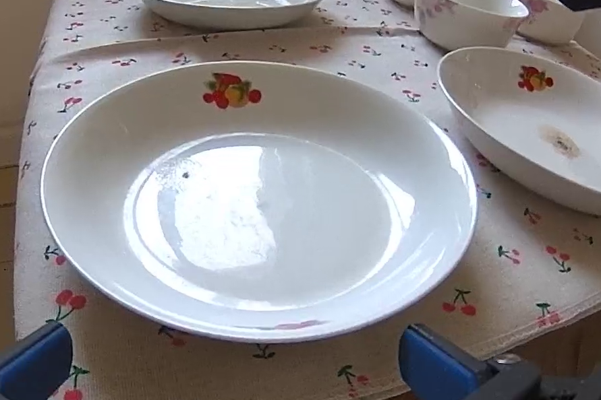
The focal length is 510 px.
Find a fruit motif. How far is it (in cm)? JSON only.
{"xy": [229, 89], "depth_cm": 27.0}
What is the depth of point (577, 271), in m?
0.200
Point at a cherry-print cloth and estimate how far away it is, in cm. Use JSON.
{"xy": [150, 390], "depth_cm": 15.6}
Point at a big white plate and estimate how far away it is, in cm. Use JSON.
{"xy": [259, 202], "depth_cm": 22.6}
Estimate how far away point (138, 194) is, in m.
0.226
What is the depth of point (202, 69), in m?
0.267
